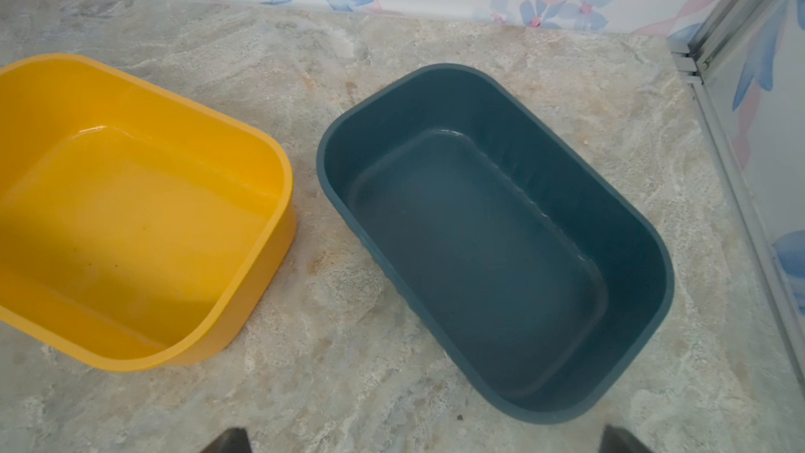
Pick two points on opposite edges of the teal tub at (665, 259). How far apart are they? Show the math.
Actual size ≈ 24.6 cm
Opposite edges: (384, 88), (620, 375)
Size in the image = √((620 − 384)² + (375 − 88)²) = 372 px
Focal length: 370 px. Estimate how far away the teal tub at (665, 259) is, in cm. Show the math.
Depth = focal length × actual size / size in the image = 370 × 24.6 / 372 = 24.5 cm
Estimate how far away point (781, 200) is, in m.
0.382
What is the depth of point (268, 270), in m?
0.263
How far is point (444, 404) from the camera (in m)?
0.265
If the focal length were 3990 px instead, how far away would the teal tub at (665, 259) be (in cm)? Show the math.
Depth = focal length × actual size / size in the image = 3990 × 24.6 / 372 = 263.9 cm
